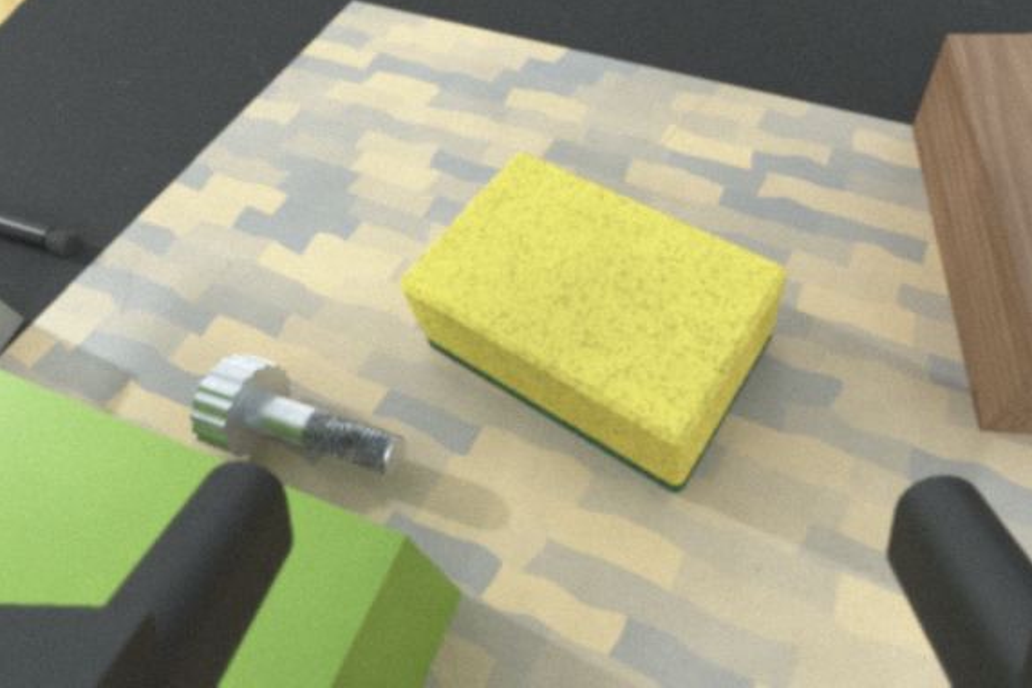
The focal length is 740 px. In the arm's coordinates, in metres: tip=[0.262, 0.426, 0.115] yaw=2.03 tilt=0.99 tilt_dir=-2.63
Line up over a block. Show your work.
Block: at (129, 486)
Where the gripper would land if lowered straight down: (616, 629)
Error right in the picture ~ -0.108 m
Error up in the picture ~ 0.020 m
Picture right, in the arm's axes = (cos(yaw), sin(yaw)) = (cos(2.03), sin(2.03)) = (-0.443, 0.896)
Picture up, in the arm's axes = (-sin(yaw), cos(yaw)) = (-0.896, -0.443)
Move = error right * picture right + error up * picture up = -0.108 * (-0.443, 0.896) + 0.020 * (-0.896, -0.443) = (0.030, -0.106) m
New position = tip + move = (0.262, 0.426) + (0.030, -0.106) = (0.292, 0.320) m
Distance to move = sqrt(0.030**2 + (-0.106)**2) = 0.110 m
Lined up before moving (within 0.02 m)? 0.110 >= 0.02, so no
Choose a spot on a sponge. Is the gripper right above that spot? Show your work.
Sponge: at (599, 313)
Where the gripper would land if lowered straight down: (616, 629)
Error right in the picture ~ -0.002 m
Error up in the picture ~ 0.073 m
Picture right, in the arm's axes = (cos(yaw), sin(yaw)) = (cos(2.03), sin(2.03)) = (-0.443, 0.896)
Picture up, in the arm's axes = (-sin(yaw), cos(yaw)) = (-0.896, -0.443)
Move = error right * picture right + error up * picture up = -0.002 * (-0.443, 0.896) + 0.073 * (-0.896, -0.443) = (-0.065, -0.034) m
New position = tip + move = (0.262, 0.426) + (-0.065, -0.034) = (0.197, 0.392) m
Distance to move = sqrt((-0.065)**2 + (-0.034)**2) = 0.073 m
Lined up (within 0.02 m)? 0.073 >= 0.02, so no
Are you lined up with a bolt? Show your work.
Bolt: at (259, 409)
Where the gripper would land if lowered straight down: (616, 629)
Error right in the picture ~ -0.103 m
Error up in the picture ~ 0.055 m
Picture right, in the arm's axes = (cos(yaw), sin(yaw)) = (cos(2.03), sin(2.03)) = (-0.443, 0.896)
Picture up, in the arm's axes = (-sin(yaw), cos(yaw)) = (-0.896, -0.443)
Move = error right * picture right + error up * picture up = -0.103 * (-0.443, 0.896) + 0.055 * (-0.896, -0.443) = (-0.004, -0.117) m
New position = tip + move = (0.262, 0.426) + (-0.004, -0.117) = (0.258, 0.309) m
Distance to move = sqrt((-0.004)**2 + (-0.117)**2) = 0.117 m
Lined up (within 0.02 m)? 0.117 >= 0.02, so no
